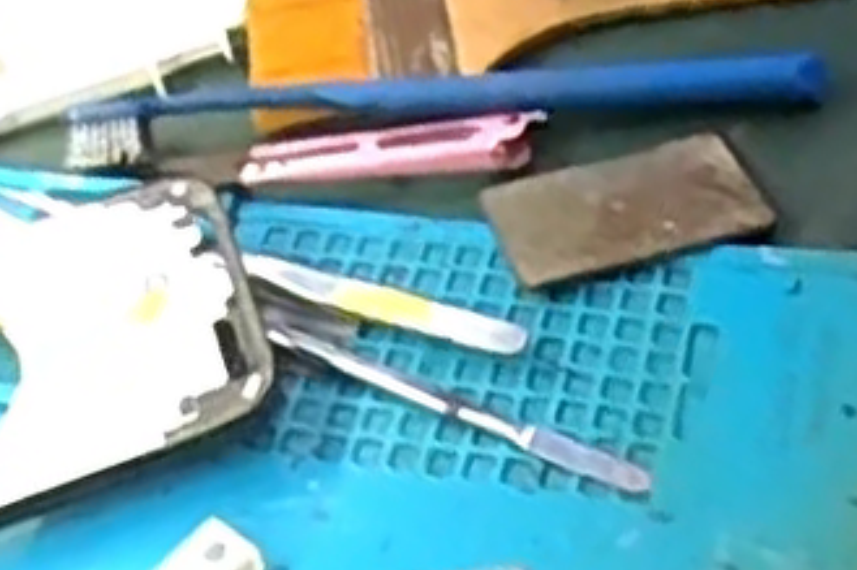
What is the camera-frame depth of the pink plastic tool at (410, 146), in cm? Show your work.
Opposite edges: (242, 162), (531, 142)
Real size parallel to the image plane ≈ 7.0 cm
Apparent size = sqrt((531 - 242)^2 + (162 - 142)^2) = 290 px
Focal length ≈ 1650 px
Distance from the camera = focal length * real size / apparent size = 1650 * 7.0 / 290 = 39.8 cm
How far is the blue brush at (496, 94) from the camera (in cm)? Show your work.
Opposite edges: (71, 128), (831, 75)
Real size parallel to the image plane ≈ 18.8 cm
Apparent size = sqrt((831 - 71)^2 + (128 - 75)^2) = 762 px
Distance from the camera = focal length * real size / apparent size = 1650 * 18.8 / 762 = 40.7 cm
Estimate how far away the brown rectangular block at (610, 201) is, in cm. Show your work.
Opposite edges: (496, 240), (752, 176)
Real size parallel to the image plane ≈ 6.0 cm
Apparent size = sqrt((752 - 496)^2 + (240 - 176)^2) = 264 px
Distance from the camera = focal length * real size / apparent size = 1650 * 6.0 / 264 = 37.5 cm
